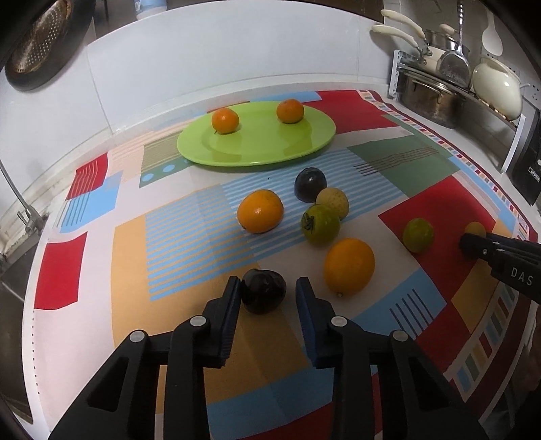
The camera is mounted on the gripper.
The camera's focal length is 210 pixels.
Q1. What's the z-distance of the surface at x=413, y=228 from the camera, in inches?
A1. 5.1

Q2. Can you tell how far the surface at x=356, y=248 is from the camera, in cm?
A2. 11.5

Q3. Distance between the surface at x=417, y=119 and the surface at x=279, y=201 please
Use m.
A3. 0.461

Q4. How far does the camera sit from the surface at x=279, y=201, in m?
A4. 0.153

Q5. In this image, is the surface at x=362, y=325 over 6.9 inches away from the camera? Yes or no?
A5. No

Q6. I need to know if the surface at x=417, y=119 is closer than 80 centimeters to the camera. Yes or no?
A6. Yes

